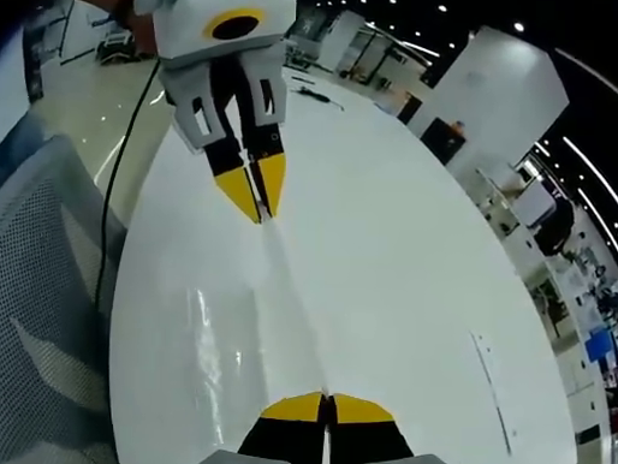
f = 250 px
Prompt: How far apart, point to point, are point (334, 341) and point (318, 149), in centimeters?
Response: 48.2cm

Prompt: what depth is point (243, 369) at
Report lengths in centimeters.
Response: 22.2cm

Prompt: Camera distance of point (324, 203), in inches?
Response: 18.5in

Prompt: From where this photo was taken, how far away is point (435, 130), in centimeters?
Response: 203.2cm

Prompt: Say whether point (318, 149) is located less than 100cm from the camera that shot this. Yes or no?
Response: yes

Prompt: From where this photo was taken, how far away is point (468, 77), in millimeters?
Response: 1784mm

